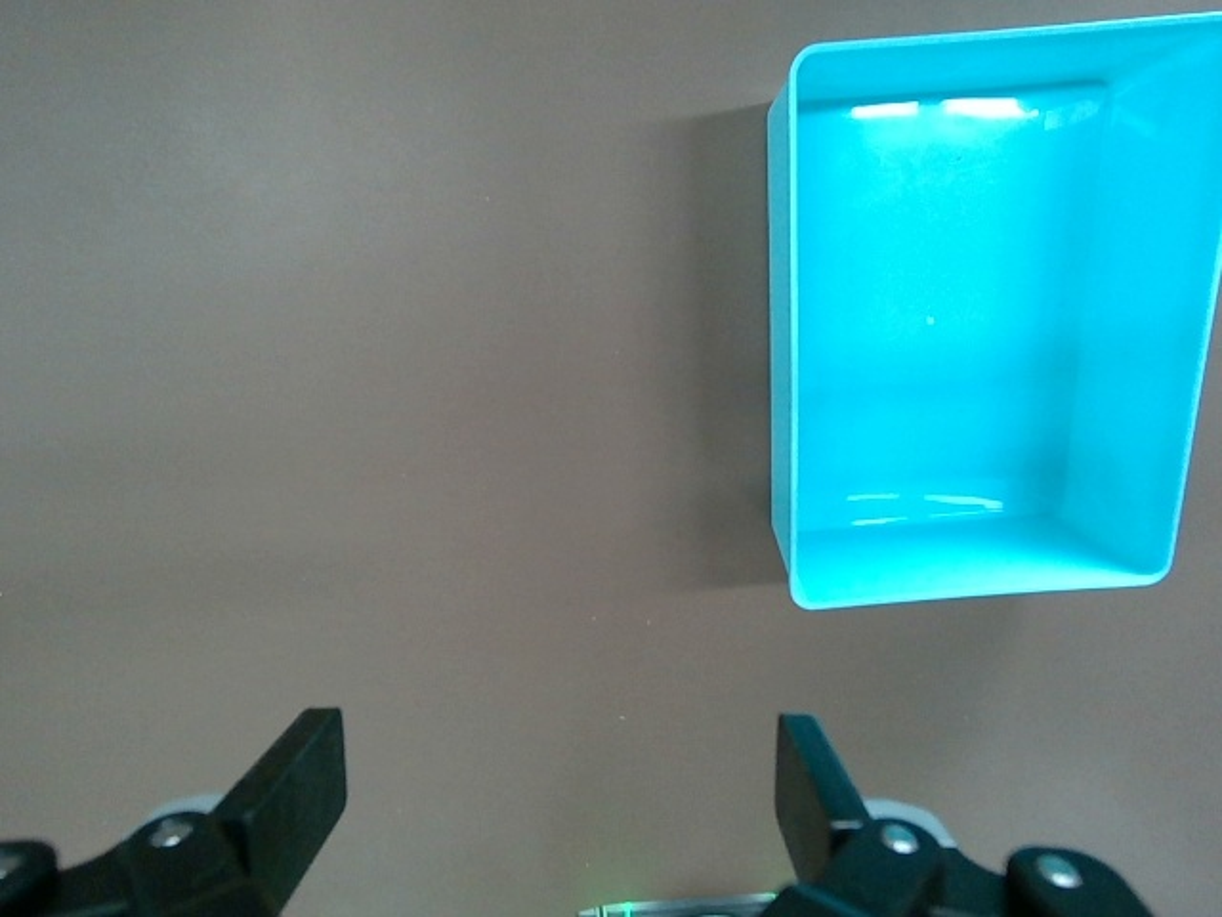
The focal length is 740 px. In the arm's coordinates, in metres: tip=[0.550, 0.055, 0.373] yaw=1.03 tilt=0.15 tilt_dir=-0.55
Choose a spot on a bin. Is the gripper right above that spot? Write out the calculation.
Bin: pixel (955, 562)
Spot straight below the gripper: (595, 406)
Error right in the picture ≈ 0.242 m
Error up in the picture ≈ -0.096 m
Picture right, in the arm's axes = (cos(yaw), sin(yaw)) = (cos(1.03), sin(1.03)) = (0.515, 0.857)
Picture up, in the arm's axes = (-sin(yaw), cos(yaw)) = (-0.857, 0.515)
Move = error right × picture right + error up × picture up = 0.242 × (0.515, 0.857) + (-0.096) × (-0.857, 0.515) = (0.207, 0.158) m
New position = tip + move = (0.550, 0.055) + (0.207, 0.158) = (0.757, 0.213) m
Distance to move = √(0.207² + 0.158²) = 0.260 m
Lined up (within 0.02 m)? 0.260 ≥ 0.02, so no
